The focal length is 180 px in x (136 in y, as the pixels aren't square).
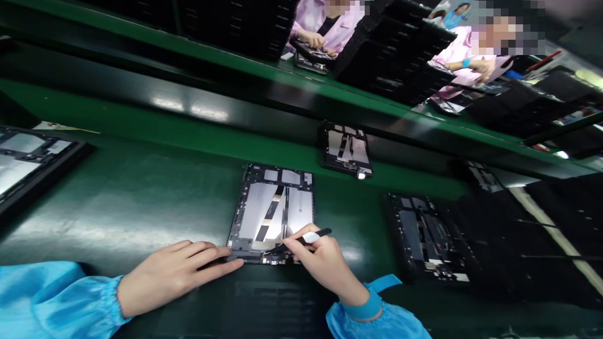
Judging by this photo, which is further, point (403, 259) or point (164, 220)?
point (403, 259)

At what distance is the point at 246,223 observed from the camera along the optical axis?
295mm

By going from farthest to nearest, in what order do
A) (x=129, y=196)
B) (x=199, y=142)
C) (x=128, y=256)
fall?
(x=199, y=142), (x=129, y=196), (x=128, y=256)

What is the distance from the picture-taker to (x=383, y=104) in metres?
0.966

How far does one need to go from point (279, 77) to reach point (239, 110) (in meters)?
0.386

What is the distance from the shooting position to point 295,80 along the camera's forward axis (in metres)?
0.818

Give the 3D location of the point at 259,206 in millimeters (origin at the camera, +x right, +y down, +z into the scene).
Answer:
(-78, 91, 325)

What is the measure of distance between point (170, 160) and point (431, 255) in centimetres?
61.8

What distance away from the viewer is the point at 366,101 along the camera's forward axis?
92.5 cm

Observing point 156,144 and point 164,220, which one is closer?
point 164,220

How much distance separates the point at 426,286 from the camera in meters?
0.364

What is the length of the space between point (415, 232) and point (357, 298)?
278 mm

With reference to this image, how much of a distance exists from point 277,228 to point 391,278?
192 mm

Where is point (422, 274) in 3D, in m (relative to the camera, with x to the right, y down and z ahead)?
(0.240, 0.277, 0.374)

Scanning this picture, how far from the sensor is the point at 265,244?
0.941ft

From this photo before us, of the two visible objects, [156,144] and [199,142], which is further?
[199,142]

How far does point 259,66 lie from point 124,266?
906 mm

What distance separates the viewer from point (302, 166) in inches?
18.02

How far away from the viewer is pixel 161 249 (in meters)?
0.214

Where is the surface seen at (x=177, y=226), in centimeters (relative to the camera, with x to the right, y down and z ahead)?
(-20.5, 12.4, 27.2)

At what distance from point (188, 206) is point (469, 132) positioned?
1526 mm

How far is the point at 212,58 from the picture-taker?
0.679 meters

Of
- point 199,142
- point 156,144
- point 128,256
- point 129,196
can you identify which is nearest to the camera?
point 128,256
